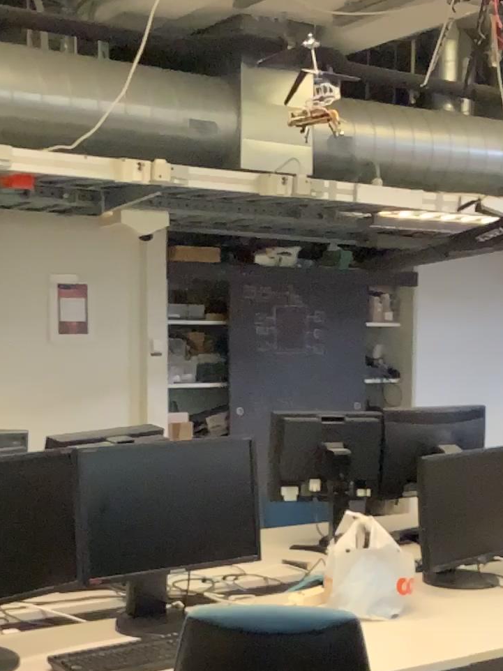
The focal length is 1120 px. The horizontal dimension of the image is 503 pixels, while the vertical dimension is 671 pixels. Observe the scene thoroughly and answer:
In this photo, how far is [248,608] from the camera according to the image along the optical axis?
2190 mm

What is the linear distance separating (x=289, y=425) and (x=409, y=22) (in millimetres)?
1807

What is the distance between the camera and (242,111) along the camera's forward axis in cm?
492

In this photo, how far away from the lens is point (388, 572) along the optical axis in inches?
128

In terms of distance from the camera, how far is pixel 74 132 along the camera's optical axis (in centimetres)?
448

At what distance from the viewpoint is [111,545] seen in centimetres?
289

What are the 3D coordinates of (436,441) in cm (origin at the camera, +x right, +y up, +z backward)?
(72, -41, -436)

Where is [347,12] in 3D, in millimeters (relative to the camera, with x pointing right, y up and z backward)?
(380, 1286, -4617)

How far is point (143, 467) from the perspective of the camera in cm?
298

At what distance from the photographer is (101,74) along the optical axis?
177 inches

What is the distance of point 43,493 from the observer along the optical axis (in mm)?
2762

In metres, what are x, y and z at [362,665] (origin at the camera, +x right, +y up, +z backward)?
(0.22, -0.66, -2.20)

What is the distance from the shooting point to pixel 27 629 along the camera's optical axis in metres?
2.84
